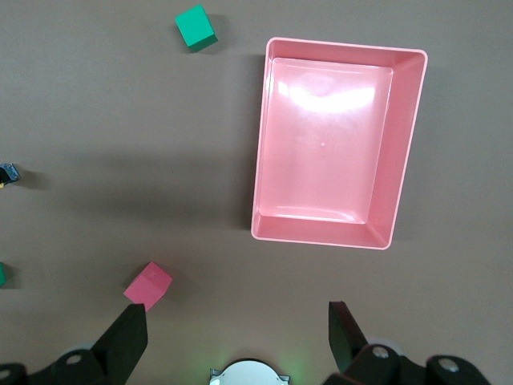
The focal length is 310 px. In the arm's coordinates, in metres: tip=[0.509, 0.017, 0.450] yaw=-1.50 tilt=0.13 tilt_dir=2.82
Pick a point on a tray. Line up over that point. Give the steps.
Tray: pixel (405, 152)
Where the gripper would land: (261, 174)
Gap right in the picture ≈ 0.235 m
Gap up in the picture ≈ 0.043 m
Picture right, in the arm's axes = (cos(yaw), sin(yaw)) = (cos(-1.50), sin(-1.50)) = (0.071, -0.997)
Picture up, in the arm's axes = (-sin(yaw), cos(yaw)) = (0.997, 0.071)
Move = gap right × picture right + gap up × picture up = 0.235 × (0.071, -0.997) + 0.043 × (0.997, 0.071) = (0.060, -0.231) m
New position = tip + move = (0.509, 0.017) + (0.060, -0.231) = (0.569, -0.214) m
Length of the move = √(0.060² + (-0.231)²) = 0.239 m
Lined up before the move (within 0.02 m)? 0.239 ≥ 0.02, so no
